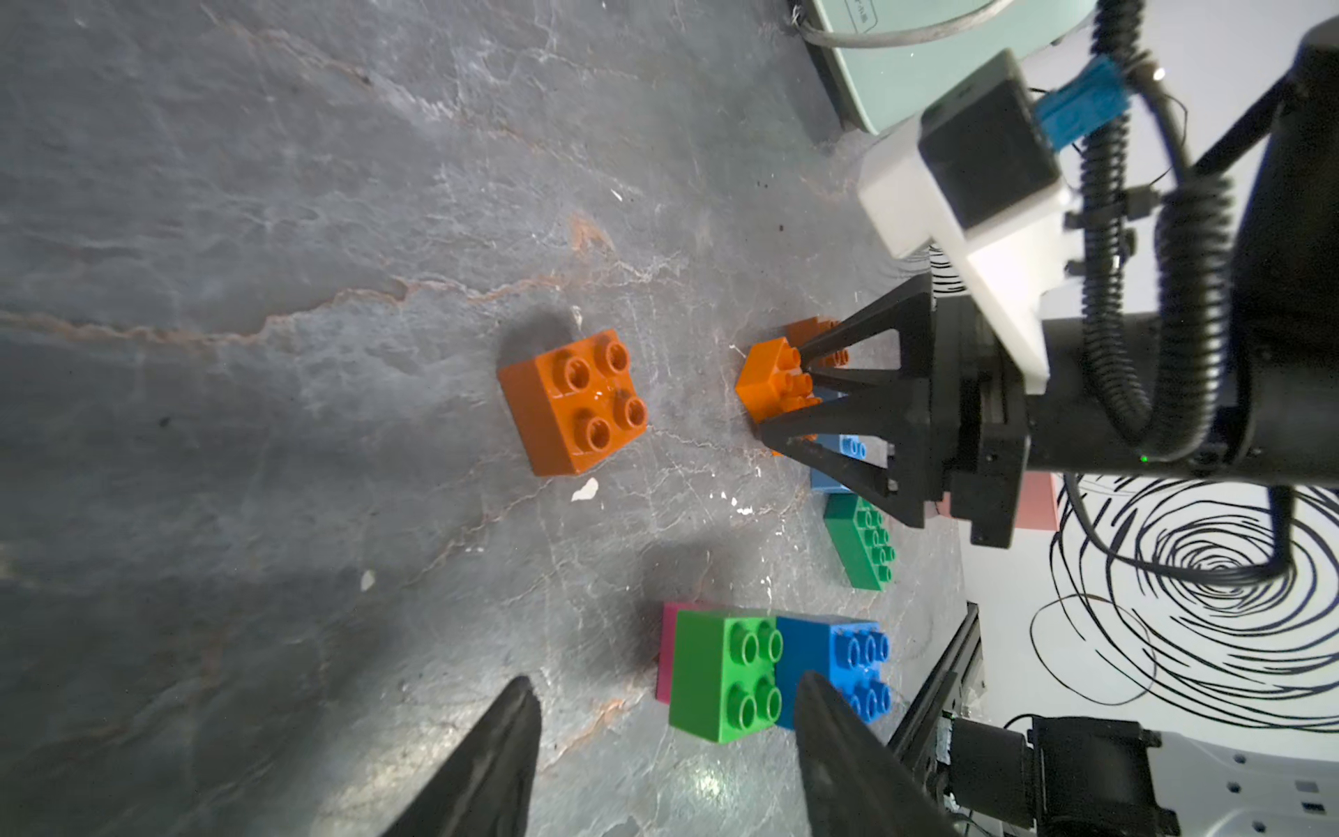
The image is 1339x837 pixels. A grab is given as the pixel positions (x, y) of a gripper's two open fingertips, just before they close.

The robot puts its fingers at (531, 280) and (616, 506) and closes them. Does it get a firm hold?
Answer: Yes

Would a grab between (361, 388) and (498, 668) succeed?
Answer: No

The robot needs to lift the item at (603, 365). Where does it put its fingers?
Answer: [[476, 534], [631, 312]]

